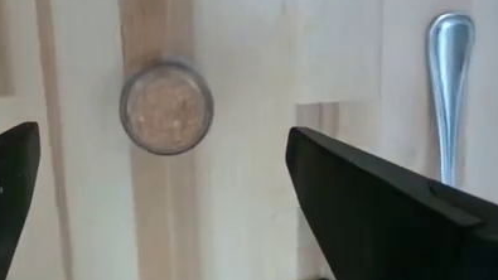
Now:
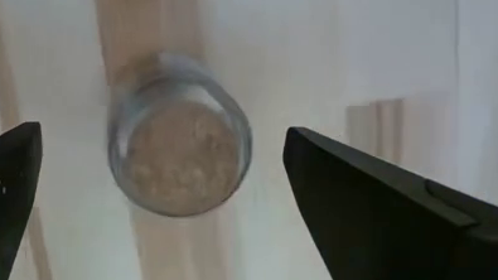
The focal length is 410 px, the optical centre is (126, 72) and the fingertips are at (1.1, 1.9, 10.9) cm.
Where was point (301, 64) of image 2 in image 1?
[265, 70]
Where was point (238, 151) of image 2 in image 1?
[203, 113]
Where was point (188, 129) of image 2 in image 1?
[171, 94]
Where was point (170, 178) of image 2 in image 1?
[158, 125]
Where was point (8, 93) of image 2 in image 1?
[51, 70]
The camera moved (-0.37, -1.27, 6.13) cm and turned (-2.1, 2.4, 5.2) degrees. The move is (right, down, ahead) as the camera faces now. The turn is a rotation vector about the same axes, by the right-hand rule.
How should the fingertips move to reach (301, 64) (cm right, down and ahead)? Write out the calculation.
Same point in image 1: (265, 70)
Lens distortion: small
Corrected for the turn = (265, 70) rotated by (2.1, -2.4, -5.2) degrees = (245, 43)
Shift in x = 245 - 301 = -56 px
Pixels from centre = 245 - 126 = 119 px
Depth = (focal length · move right - pixels from centre · move ahead) / shift = (410 · (-0.37) - 119 · 6.13) / (-56) = (-151.7 - 729.47) / (-56) = -881.17 / (-56) = 15.7 cm
Right of the camera = (x - centre x) · depth / focal length = (301 - 126) · 15.7 / 410 = 6.7 cm
Down from the camera = (y - centre y) · depth / focal length = (64 - 72) · 15.7 / 410 = -0.3 cm
Offset = (right, down, depth) - fingertips = (6.7, -0.3, 15.7) - (1.1, 1.9, 10.9) = (5.6, -2.2, 4.8) cm
Between the fingers? no
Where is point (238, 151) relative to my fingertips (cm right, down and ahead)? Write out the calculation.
Same point in image 1: (203, 113)
Lens distortion: small
Corrected for the turn = (203, 113) rotated by (2.1, -2.4, -5.2) degrees = (188, 91)
Shift in y = 91 - 151 = -60 px
Pixels from centre = 91 - 72 = 19 px
Depth = (focal length · move down - pixels from centre · move ahead) / shift = (410 · (-1.27) - 19 · 6.13) / (-60) = (-520.7 - 116.47) / (-60) = -637.17 / (-60) = 10.6 cm
Right of the camera = (x - centre x) · depth / focal length = (238 - 126) · 10.6 / 410 = 2.9 cm
Down from the camera = (y - centre y) · depth / focal length = (151 - 72) · 10.6 / 410 = 2.0 cm
Offset = (right, down, depth) - fingertips = (2.9, 2.0, 10.6) - (1.1, 1.9, 10.9) = (1.8, 0.1, -0.3) cm
Between the fingers? yes
